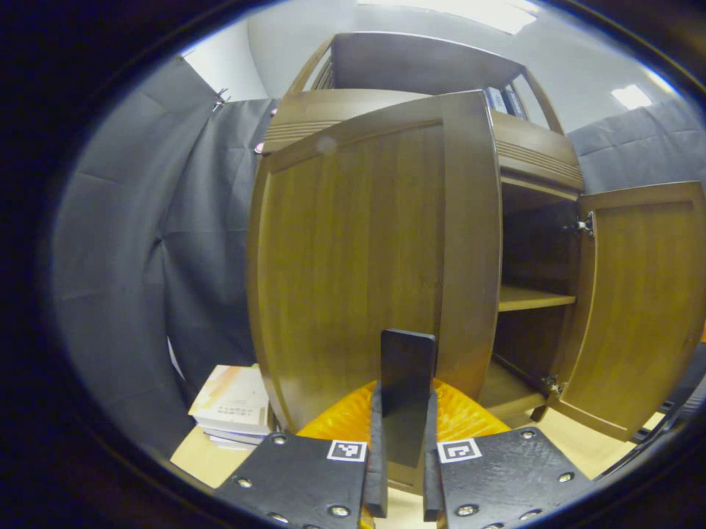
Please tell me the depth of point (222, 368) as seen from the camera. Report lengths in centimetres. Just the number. 55.9
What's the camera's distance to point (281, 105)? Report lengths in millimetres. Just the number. 296
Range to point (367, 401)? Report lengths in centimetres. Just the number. 10.7
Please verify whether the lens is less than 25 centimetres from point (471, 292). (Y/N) Y
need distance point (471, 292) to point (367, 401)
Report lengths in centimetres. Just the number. 9.2
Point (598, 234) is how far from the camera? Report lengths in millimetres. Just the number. 251
